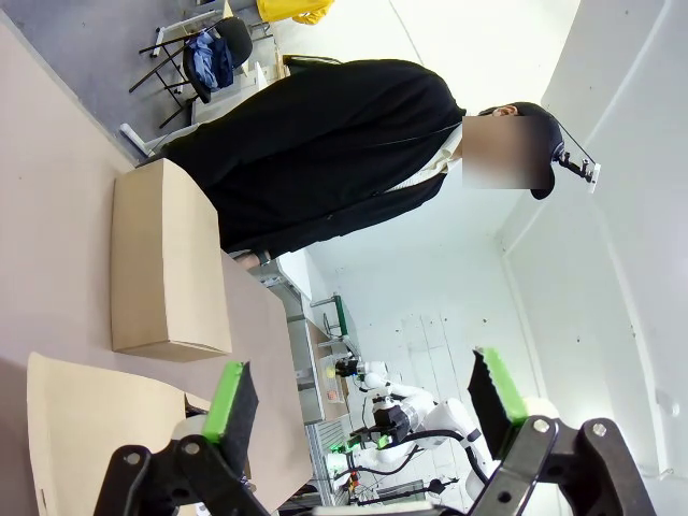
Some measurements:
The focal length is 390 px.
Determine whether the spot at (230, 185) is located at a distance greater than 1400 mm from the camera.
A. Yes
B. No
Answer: B
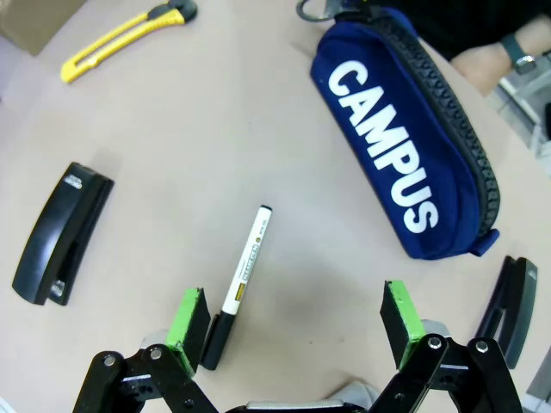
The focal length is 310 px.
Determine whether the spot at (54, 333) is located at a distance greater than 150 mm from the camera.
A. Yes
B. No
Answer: A
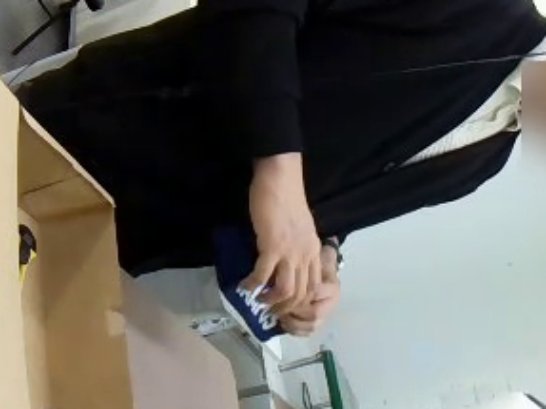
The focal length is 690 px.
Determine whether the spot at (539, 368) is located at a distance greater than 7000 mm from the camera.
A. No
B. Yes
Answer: A
